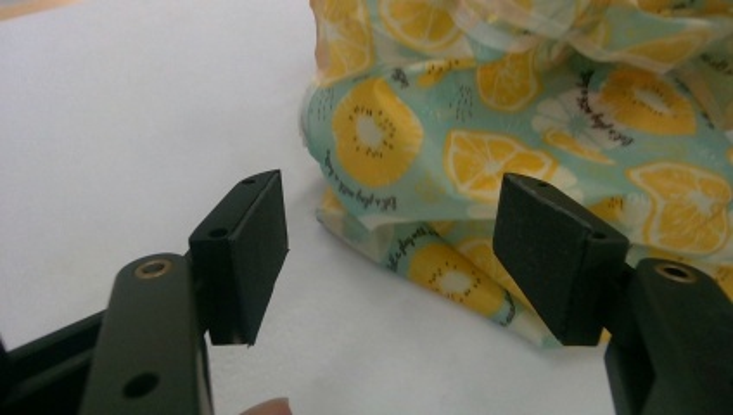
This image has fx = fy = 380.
the point at 401,360 camera range: 0.181 metres
point-to-point distance the point at 401,360–the point at 268,89: 0.210 metres
distance from camera to the point at 230,130: 0.253 metres
the point at 344,353 distance from viewpoint: 0.181 metres
